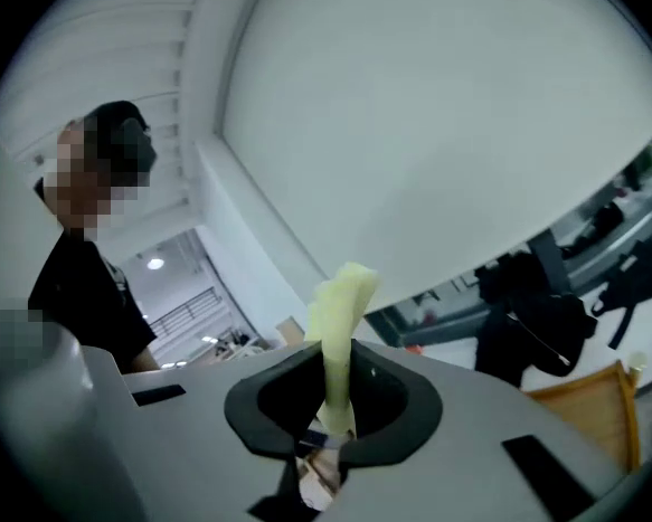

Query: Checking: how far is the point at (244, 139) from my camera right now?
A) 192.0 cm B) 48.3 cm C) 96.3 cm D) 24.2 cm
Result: C)
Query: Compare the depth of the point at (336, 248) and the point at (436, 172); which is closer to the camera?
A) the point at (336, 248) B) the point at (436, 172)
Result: B)
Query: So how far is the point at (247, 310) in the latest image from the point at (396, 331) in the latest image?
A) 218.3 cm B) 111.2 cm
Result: A)
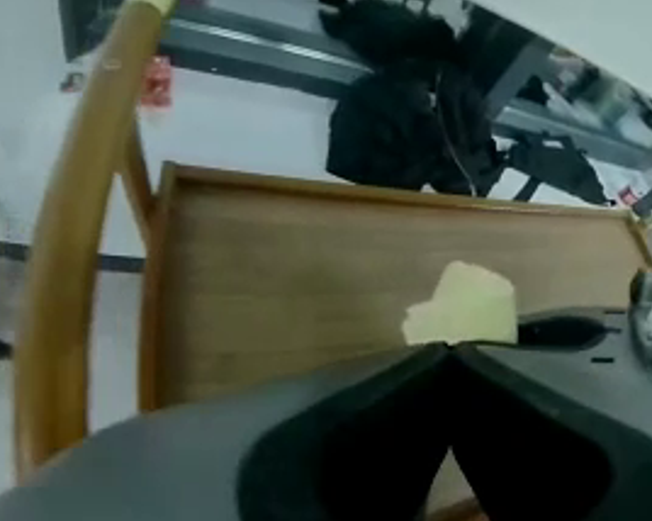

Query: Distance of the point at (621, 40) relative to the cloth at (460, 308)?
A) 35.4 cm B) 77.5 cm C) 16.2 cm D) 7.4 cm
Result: B)
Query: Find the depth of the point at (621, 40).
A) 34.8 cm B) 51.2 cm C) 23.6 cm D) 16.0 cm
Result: B)
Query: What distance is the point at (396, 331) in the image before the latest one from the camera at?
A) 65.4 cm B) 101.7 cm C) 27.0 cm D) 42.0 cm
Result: B)
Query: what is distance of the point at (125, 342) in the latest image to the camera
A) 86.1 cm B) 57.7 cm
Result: A)
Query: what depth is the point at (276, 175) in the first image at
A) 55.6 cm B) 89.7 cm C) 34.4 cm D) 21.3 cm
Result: B)
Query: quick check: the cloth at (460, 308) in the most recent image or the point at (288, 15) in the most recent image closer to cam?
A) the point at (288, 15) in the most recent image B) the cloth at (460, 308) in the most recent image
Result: B)
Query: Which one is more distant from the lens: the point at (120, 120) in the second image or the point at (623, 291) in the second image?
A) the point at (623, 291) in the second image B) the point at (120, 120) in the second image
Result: A)
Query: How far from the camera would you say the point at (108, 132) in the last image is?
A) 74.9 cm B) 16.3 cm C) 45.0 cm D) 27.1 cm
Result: B)
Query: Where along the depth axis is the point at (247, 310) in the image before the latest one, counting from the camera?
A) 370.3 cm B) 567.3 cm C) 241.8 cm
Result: C)
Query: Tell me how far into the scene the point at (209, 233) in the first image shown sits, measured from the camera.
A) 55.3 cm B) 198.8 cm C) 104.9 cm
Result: B)
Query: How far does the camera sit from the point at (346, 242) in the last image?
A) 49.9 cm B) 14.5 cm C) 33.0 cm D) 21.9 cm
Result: C)
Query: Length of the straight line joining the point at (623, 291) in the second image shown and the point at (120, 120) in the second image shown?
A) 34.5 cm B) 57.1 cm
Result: B)
